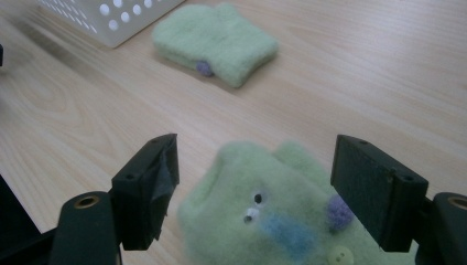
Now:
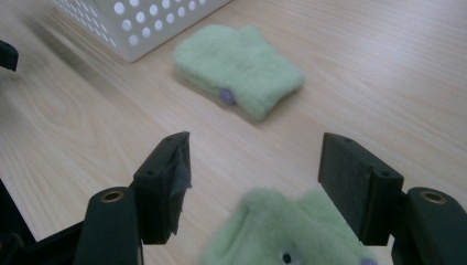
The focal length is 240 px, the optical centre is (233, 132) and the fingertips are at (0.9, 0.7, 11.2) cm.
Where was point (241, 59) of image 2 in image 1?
[215, 32]
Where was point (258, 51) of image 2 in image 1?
[232, 24]
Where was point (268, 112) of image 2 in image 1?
[243, 78]
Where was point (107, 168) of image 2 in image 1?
[92, 142]
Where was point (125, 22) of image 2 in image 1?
[102, 7]
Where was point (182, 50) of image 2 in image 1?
[160, 29]
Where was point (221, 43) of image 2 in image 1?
[197, 19]
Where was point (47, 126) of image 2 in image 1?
[35, 111]
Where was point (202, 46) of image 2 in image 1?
[178, 24]
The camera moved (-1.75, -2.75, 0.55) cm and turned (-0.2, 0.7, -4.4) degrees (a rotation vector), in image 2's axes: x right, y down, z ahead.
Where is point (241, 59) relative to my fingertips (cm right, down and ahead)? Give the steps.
In image 1: (215, 32)
Lens distortion: small
With the camera's turn undone = (215, 32) rotated by (0.2, -0.7, 4.4) degrees = (220, 30)
Disparity in y = 30 - 59 = -29 px
Pixels from centre = 30 - 132 = -102 px
Depth = (focal length * move down - pixels from centre * move ahead) / disparity = (240 * (-2.75) - (-102) * 0.55) / (-29) = (-660 - (-56.1)) / (-29) = -603.9 / (-29) = 20.8 cm
Right of the camera = (x - centre x) * depth / focal length = (241 - 233) * 20.8 / 240 = 0.7 cm
Down from the camera = (y - centre y) * depth / focal length = (59 - 132) * 20.8 / 240 = -6.3 cm
Offset = (right, down, depth) - fingertips = (0.7, -6.3, 20.8) - (0.9, 0.7, 11.2) = (-0.2, -7.0, 9.6) cm
Is that point where the fingertips would close? no
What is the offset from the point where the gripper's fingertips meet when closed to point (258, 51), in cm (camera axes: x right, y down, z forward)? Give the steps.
In image 1: (232, 24)
Lens distortion: small
With the camera's turn undone = (232, 24) rotated by (0.2, -0.7, 4.4) degrees = (237, 23)
Disparity in y = 23 - 51 = -28 px
Pixels from centre = 23 - 132 = -109 px
Depth = (focal length * move down - pixels from centre * move ahead) / disparity = (240 * (-2.75) - (-109) * 0.55) / (-28) = (-660 - (-59.95)) / (-28) = -600.05 / (-28) = 21.4 cm
Right of the camera = (x - centre x) * depth / focal length = (258 - 233) * 21.4 / 240 = 2.2 cm
Down from the camera = (y - centre y) * depth / focal length = (51 - 132) * 21.4 / 240 = -7.2 cm
Offset = (right, down, depth) - fingertips = (2.2, -7.2, 21.4) - (0.9, 0.7, 11.2) = (1.3, -7.9, 10.2) cm
Is that point where the fingertips would close? no
